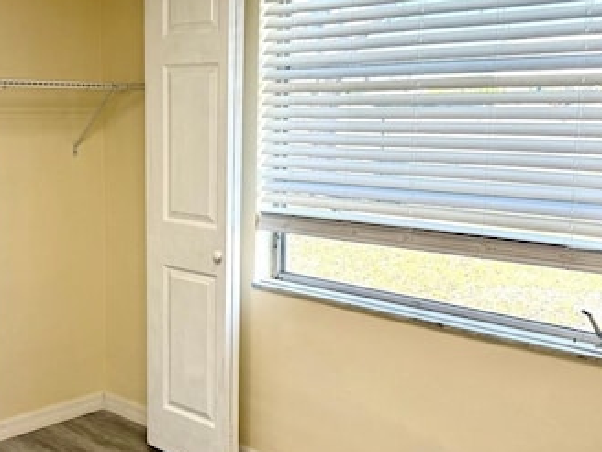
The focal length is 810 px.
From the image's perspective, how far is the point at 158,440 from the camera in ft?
11.0

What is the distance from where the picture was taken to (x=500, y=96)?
8.18ft

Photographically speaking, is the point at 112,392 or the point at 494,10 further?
the point at 112,392

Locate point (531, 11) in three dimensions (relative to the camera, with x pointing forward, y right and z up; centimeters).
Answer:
(241, 64, 60)

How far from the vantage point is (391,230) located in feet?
8.99

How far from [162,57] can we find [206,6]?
0.28 metres

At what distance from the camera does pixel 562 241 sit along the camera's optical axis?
7.93 ft

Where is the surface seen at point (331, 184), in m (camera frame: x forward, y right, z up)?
(2.87, 0.10, 0.14)

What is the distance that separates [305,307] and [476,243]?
0.71 m

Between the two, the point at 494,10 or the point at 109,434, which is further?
the point at 109,434

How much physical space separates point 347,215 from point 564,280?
73cm

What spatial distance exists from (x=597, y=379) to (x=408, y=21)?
3.97ft

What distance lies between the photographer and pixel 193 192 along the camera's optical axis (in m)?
3.07

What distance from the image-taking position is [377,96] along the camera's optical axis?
2732mm

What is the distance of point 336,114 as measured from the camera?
111 inches

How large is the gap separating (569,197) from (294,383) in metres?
1.23

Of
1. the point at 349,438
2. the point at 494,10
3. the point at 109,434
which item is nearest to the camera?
the point at 494,10

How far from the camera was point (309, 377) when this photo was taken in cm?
302

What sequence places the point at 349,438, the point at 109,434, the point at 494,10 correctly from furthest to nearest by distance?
1. the point at 109,434
2. the point at 349,438
3. the point at 494,10

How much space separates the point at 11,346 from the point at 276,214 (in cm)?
138

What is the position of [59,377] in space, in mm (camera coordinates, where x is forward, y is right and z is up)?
(3658, -1126, -709)

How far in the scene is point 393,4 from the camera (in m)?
2.68

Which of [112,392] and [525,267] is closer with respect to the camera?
[525,267]
